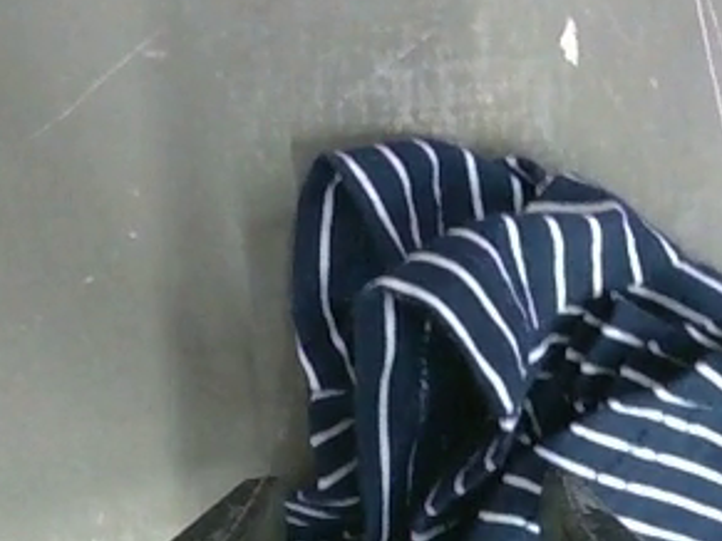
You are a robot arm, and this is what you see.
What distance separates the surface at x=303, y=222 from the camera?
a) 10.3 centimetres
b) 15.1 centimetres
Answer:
b
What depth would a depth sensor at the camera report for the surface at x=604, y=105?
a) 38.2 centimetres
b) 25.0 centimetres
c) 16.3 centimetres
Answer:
c
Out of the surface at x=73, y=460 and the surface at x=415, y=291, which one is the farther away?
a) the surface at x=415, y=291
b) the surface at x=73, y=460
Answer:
b
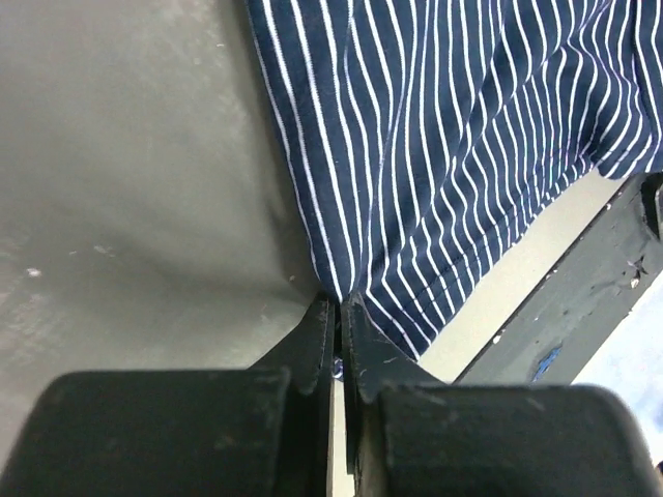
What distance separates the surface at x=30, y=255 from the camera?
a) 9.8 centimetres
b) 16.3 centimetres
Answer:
a
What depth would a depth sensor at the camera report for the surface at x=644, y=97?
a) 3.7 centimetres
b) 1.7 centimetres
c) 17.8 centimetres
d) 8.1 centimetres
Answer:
c
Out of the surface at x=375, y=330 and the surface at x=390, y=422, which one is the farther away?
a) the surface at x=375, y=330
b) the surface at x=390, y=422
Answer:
a
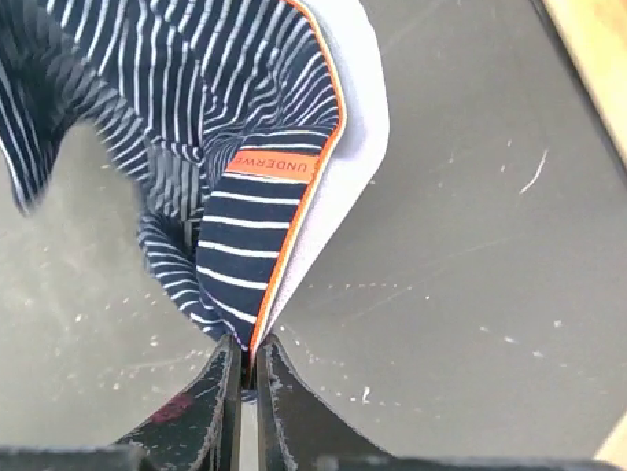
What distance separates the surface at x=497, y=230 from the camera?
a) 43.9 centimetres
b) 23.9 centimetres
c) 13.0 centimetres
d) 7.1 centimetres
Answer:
a
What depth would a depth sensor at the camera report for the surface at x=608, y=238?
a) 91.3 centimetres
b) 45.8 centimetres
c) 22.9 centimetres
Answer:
b
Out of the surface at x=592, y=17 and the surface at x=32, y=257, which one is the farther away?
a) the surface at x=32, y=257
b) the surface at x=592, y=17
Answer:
b
